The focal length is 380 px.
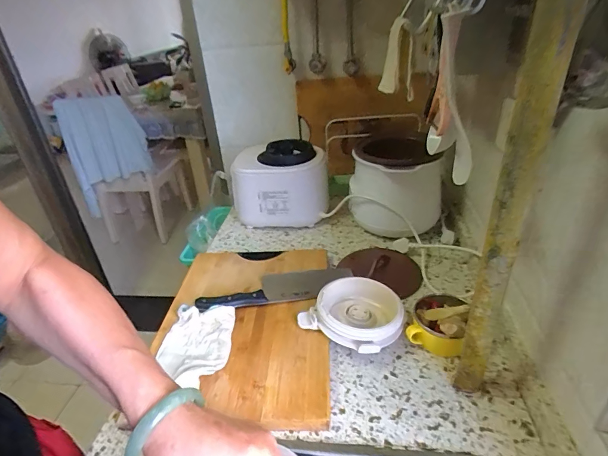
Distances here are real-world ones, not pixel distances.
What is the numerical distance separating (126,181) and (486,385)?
83.73 inches

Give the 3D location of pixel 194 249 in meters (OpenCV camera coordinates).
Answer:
(-0.287, 0.057, 0.992)

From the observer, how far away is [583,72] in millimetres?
307

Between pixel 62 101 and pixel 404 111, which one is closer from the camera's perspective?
pixel 404 111

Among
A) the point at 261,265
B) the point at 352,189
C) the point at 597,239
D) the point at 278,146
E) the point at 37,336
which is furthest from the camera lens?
the point at 278,146

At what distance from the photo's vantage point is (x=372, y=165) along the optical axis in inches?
31.63

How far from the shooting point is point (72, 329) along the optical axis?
0.315m

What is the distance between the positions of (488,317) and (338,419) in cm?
24.1

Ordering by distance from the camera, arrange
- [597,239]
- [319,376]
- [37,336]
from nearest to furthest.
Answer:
[37,336] < [597,239] < [319,376]

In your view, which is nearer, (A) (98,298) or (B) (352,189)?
(A) (98,298)

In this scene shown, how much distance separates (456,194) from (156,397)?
30.47 inches

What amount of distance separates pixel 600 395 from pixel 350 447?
283mm

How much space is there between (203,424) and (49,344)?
0.166 meters

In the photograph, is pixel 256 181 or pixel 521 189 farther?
pixel 256 181

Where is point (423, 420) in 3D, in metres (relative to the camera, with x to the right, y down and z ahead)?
(0.161, 0.258, 0.508)

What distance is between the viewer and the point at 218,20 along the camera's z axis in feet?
3.396

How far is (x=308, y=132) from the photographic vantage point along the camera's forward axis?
1149 mm

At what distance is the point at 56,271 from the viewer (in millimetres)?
345

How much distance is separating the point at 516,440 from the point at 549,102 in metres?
0.410

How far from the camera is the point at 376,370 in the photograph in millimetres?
583

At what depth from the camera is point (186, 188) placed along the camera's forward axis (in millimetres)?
2787

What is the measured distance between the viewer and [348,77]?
1061 millimetres

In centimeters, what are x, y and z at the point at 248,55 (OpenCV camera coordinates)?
(-15.6, -48.6, 106.9)
